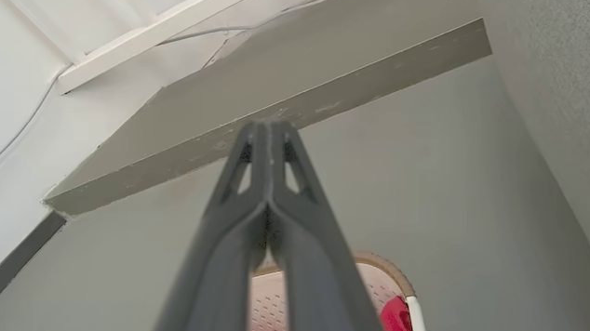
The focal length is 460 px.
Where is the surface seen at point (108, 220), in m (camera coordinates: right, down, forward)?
(-0.390, 0.117, 0.949)

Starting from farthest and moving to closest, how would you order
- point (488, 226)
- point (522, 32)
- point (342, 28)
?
point (342, 28)
point (488, 226)
point (522, 32)

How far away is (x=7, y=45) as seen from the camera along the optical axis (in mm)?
824

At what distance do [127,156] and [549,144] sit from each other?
30.43 inches

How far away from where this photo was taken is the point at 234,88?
894 mm

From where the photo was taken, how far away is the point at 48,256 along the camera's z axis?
3.189 feet

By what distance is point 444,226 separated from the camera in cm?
59.0

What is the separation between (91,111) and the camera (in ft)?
3.220

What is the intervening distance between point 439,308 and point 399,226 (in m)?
0.117

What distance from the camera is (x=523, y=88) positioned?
0.418 meters

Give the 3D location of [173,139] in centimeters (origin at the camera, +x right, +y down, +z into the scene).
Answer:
(-23.8, -5.0, 88.3)

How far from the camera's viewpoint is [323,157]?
758 millimetres

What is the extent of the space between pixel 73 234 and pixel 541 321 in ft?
2.872

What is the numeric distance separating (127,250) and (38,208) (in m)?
0.290

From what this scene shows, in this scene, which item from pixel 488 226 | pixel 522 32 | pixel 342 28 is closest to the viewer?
pixel 522 32

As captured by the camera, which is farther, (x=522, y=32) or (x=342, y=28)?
(x=342, y=28)

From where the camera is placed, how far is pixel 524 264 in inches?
20.48

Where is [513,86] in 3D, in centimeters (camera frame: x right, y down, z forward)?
(21.4, -7.8, 45.8)

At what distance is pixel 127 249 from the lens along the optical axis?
2.810 ft

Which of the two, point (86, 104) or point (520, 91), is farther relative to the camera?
point (86, 104)

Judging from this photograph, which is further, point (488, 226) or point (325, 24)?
point (325, 24)

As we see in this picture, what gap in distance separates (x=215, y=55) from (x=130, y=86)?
211mm

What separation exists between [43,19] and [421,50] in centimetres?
70.4
